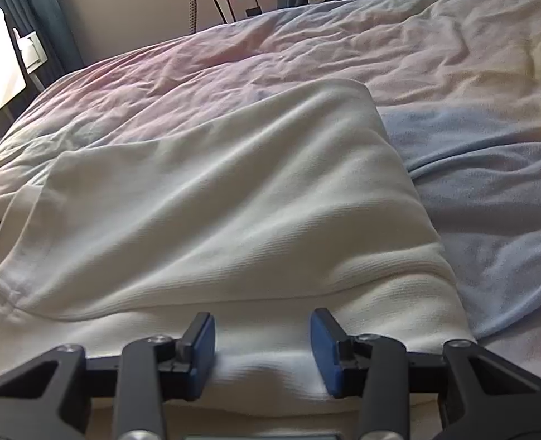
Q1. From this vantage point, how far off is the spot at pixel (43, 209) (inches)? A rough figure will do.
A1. 10 in

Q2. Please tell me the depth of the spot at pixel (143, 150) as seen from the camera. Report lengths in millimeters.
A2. 295 mm

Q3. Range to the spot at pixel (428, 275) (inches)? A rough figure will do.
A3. 7 in

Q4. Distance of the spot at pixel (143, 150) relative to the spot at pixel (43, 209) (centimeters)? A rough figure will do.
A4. 9 cm

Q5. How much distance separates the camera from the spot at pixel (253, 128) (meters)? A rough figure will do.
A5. 0.28 m

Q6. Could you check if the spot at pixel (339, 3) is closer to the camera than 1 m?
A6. Yes

